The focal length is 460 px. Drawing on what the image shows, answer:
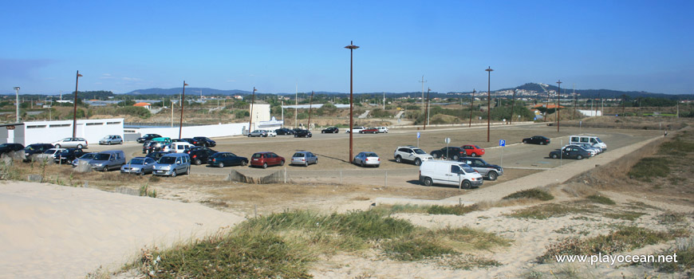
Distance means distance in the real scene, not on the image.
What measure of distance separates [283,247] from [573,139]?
47400 millimetres

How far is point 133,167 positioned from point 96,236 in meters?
17.6

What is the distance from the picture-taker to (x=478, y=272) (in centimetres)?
1011

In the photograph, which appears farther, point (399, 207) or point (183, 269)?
point (399, 207)

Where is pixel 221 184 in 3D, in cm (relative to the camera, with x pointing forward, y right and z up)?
(2461, -672, -241)

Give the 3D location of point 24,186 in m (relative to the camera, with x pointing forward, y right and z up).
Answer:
(17.56, -12.31, -1.78)

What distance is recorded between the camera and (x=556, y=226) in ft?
48.3

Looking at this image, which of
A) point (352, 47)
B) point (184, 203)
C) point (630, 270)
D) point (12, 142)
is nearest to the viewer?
point (630, 270)

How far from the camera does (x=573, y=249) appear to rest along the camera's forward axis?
1128 centimetres

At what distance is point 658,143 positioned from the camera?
54344mm

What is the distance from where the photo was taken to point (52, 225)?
11516 mm

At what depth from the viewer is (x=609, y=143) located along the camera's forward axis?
191ft

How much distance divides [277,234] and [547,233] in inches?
314

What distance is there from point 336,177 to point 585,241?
18.7 m

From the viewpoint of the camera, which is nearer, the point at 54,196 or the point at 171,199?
the point at 54,196

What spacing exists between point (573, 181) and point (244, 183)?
18886 millimetres

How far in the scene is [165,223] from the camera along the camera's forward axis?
13.5 meters

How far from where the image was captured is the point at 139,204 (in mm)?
14875

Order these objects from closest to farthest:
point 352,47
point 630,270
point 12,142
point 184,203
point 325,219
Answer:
point 630,270 → point 325,219 → point 184,203 → point 352,47 → point 12,142

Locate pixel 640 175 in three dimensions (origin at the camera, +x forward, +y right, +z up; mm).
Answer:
(33219, 21219, -2620)

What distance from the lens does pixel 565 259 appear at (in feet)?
34.3

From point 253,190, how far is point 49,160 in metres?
18.3

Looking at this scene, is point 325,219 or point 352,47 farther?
point 352,47
